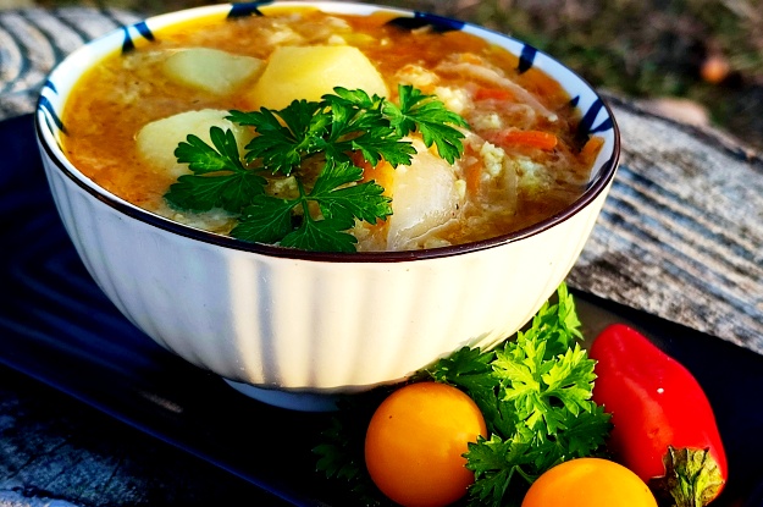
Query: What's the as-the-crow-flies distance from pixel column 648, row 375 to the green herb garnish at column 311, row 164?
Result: 3.9in
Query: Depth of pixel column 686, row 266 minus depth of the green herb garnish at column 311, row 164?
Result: 4.1in
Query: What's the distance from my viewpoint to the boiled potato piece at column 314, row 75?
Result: 12.9in
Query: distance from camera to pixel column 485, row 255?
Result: 11.1in
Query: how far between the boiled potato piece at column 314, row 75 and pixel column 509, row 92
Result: 2.2in
